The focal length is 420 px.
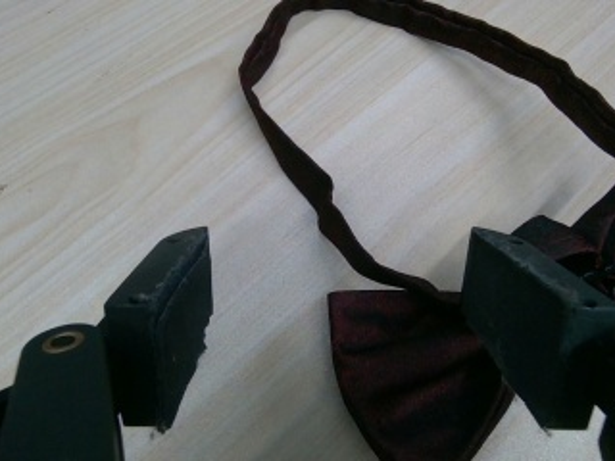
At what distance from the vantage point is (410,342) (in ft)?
0.40

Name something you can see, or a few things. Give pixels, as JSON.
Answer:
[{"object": "bow tie", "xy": [414, 367]}]

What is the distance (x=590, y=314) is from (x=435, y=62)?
144mm

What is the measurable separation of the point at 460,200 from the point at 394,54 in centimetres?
7.5

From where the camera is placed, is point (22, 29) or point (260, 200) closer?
point (260, 200)

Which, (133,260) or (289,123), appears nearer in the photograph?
(133,260)

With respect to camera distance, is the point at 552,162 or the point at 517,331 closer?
the point at 517,331

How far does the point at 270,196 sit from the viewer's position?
0.15 m

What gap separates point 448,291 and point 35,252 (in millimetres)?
145

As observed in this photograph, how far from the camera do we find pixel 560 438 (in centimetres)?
11.1

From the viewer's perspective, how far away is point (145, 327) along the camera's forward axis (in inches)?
2.65

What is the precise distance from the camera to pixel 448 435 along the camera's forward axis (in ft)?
0.36

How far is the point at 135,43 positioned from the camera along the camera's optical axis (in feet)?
0.63

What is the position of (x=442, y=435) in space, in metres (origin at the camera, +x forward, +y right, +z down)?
(0.112, 0.036, 0.055)

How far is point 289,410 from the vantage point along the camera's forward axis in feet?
0.41

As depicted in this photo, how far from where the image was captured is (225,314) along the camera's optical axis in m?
0.14

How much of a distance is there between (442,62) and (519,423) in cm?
14.1

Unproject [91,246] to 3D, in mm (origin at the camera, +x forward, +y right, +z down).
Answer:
(150, -79, 6)
